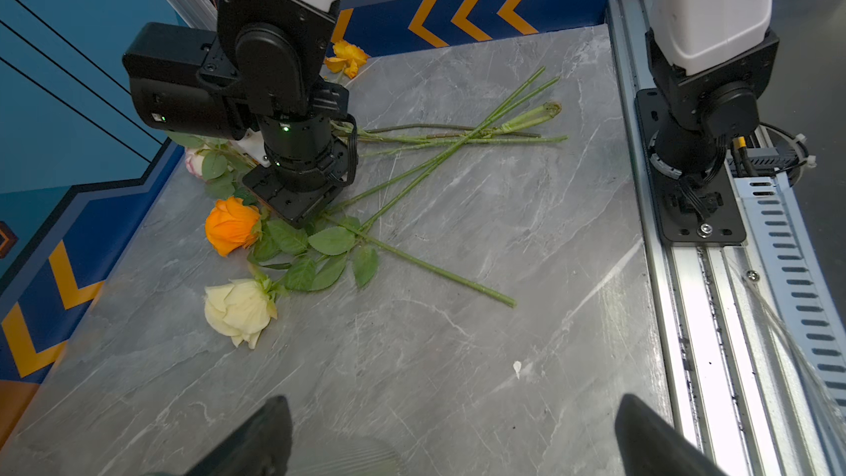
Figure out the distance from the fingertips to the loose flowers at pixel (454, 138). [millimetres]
about 393 mm

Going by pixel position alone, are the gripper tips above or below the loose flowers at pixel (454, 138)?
below

